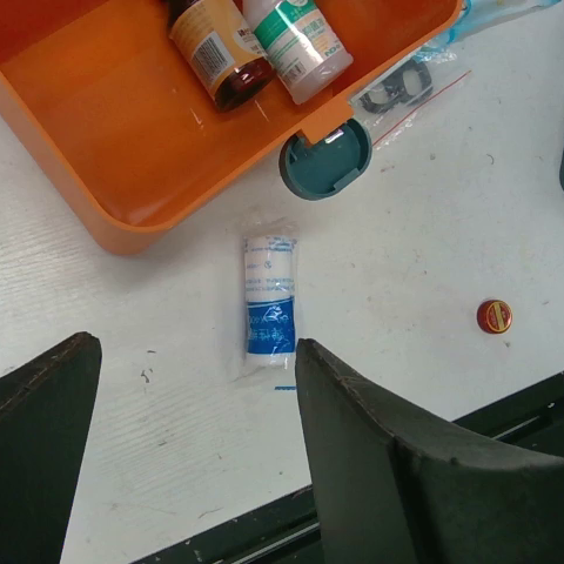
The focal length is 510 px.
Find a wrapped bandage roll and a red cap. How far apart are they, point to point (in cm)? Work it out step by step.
Wrapped bandage roll: pixel (268, 308), depth ≈ 32.1 cm
Red cap: pixel (492, 316), depth ≈ 38.2 cm
Difference across the image ≈ 17.7 cm
Depth difference = 38.2 − 32.1 = 6.1 cm
Straight-line distance = √(difference across the image² + depth difference²) = √(17.7² + 6.1²) = 18.7 cm
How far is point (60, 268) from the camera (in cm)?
31.7
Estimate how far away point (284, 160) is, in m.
0.238
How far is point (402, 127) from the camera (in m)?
0.381
